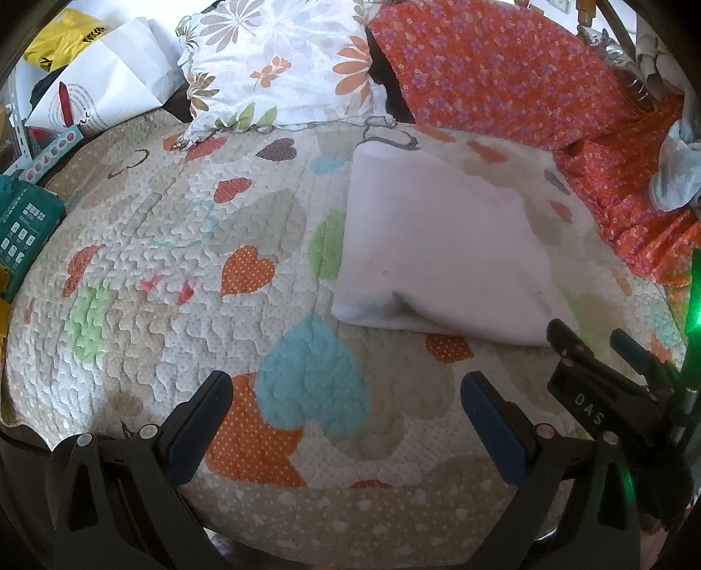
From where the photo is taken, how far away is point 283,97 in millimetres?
397

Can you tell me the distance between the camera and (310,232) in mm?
278

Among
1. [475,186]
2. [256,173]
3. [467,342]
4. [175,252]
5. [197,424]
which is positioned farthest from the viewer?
[256,173]

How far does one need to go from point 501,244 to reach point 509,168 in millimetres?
291

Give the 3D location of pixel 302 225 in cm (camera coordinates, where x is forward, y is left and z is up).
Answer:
(28.5, 4.9, 7.5)

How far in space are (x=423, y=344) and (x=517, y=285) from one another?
0.105 m

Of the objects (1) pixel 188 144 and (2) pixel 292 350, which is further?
(1) pixel 188 144

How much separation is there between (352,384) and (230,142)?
18.55 inches

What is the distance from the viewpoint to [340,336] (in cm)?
20.7

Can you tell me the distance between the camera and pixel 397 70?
0.429m

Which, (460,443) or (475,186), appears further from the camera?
(475,186)

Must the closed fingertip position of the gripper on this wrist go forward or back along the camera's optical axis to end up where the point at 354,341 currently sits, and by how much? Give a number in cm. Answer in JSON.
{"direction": "forward", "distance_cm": 7.3}

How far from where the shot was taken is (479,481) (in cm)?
14.3

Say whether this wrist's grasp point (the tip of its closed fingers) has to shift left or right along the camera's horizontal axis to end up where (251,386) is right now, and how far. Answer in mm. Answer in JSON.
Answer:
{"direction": "left", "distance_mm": 70}

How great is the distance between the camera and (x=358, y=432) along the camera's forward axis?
167 mm

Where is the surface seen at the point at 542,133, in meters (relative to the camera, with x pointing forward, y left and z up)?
(0.464, -0.501, 0.413)

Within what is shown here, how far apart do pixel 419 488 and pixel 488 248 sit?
0.210 m

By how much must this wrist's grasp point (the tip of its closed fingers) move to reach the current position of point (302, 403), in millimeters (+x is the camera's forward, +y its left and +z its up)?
(46, 31, -41)

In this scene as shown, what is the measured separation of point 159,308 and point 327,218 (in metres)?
0.201

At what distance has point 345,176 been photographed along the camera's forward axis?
34.3 centimetres

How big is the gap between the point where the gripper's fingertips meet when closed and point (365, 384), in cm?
6.3

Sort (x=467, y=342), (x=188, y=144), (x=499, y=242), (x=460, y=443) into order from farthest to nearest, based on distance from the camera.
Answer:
(x=188, y=144) → (x=499, y=242) → (x=467, y=342) → (x=460, y=443)

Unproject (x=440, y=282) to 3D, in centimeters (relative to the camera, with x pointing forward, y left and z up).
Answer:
(19.3, -7.0, 0.9)

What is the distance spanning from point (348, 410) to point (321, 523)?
0.088 m

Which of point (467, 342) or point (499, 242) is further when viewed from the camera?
point (499, 242)

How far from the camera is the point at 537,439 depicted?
0.189 feet

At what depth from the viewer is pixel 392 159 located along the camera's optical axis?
31.5 cm
